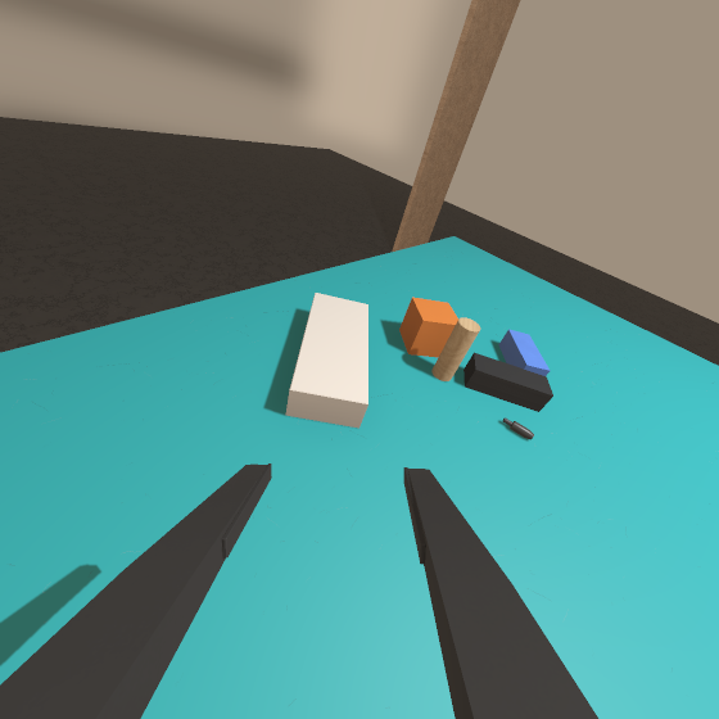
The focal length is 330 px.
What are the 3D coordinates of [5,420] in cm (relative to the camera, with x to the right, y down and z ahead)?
(-27.3, 4.7, 25.2)

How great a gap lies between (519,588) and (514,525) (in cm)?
5.0

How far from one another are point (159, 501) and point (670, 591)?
0.423 metres

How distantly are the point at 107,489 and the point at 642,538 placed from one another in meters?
0.464

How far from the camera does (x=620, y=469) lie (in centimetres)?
37.7

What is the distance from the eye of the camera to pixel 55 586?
7.46 inches

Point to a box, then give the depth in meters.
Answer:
(333,363), 0.336 meters

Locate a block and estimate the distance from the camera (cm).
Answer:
[426,326], 41.8 cm

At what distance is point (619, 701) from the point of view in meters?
0.213

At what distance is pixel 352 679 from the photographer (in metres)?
0.190

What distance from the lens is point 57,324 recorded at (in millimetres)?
1256

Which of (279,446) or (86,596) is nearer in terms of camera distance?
(86,596)

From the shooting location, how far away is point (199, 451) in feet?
0.890

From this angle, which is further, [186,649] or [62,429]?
[62,429]

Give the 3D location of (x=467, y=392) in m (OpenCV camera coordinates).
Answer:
(0.138, 0.042, 0.416)

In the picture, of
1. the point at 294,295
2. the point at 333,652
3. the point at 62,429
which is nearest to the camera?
the point at 333,652

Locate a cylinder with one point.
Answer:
[456, 348]

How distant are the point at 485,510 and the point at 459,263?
607 millimetres

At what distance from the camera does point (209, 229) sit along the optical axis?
86.31 inches

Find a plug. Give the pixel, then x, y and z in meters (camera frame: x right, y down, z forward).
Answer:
(519, 429), at (0.183, 0.080, 0.374)

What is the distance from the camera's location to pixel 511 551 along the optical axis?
272 millimetres
